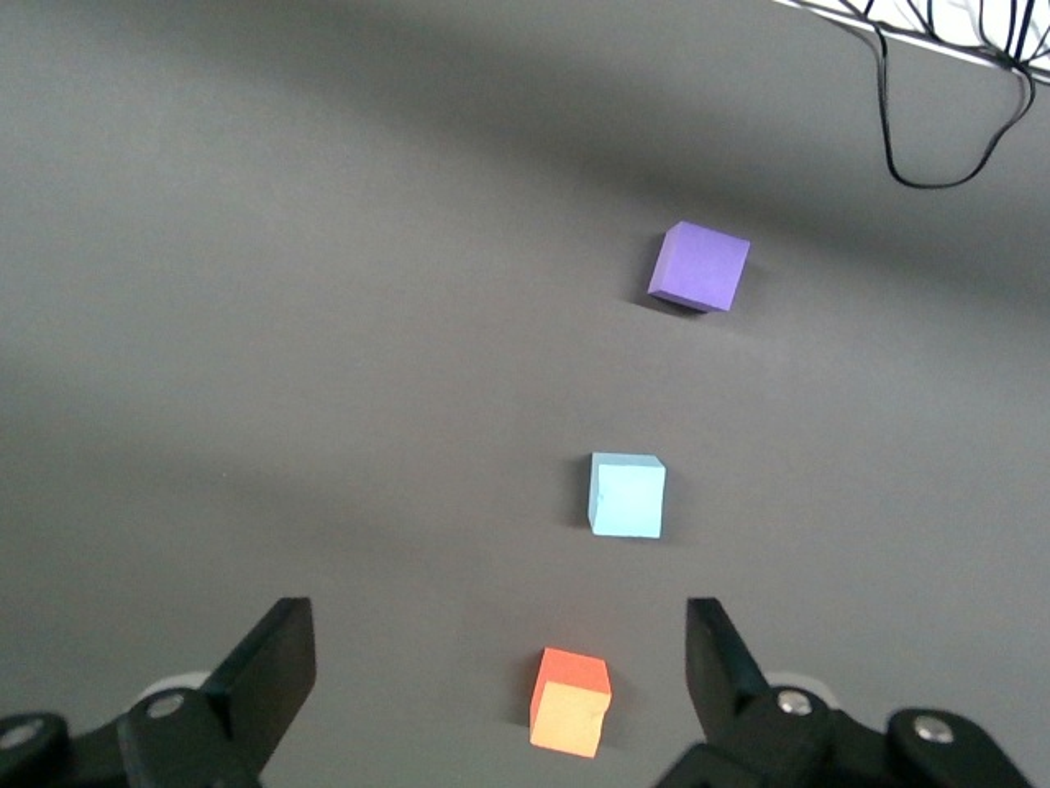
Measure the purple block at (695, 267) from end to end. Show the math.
True size ≈ 6.8 cm
Edge pixels: (660, 256), (738, 280)
Size in pixels = √((738 − 660)² + (280 − 256)²) = 82 px
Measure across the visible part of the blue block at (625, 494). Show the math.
True size ≈ 6.0 cm
Edge pixels: (591, 493), (661, 497)
Size in pixels = √((661 − 591)² + (497 − 493)²) = 70 px
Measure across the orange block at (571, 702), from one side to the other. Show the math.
True size ≈ 6.4 cm
Edge pixels: (534, 694), (604, 710)
Size in pixels = √((604 − 534)² + (710 − 694)²) = 72 px
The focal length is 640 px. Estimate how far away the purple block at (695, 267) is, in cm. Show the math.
Distance from the camera = focal length × true size / size in pixels = 640 × 6.8 / 82 = 53.1 cm
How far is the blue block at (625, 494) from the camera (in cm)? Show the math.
Distance from the camera = focal length × true size / size in pixels = 640 × 6.0 / 70 = 54.9 cm
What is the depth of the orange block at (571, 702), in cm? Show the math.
Distance from the camera = focal length × true size / size in pixels = 640 × 6.4 / 72 = 56.9 cm
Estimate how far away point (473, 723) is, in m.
0.63
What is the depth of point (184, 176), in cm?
58.4
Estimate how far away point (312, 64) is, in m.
0.57
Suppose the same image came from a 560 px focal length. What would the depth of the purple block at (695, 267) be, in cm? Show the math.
Distance from the camera = focal length × true size / size in pixels = 560 × 6.8 / 82 = 46.4 cm
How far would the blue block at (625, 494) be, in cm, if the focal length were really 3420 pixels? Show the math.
Distance from the camera = focal length × true size / size in pixels = 3420 × 6.0 / 70 = 293.1 cm
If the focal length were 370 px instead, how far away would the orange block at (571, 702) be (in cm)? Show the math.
Distance from the camera = focal length × true size / size in pixels = 370 × 6.4 / 72 = 32.9 cm
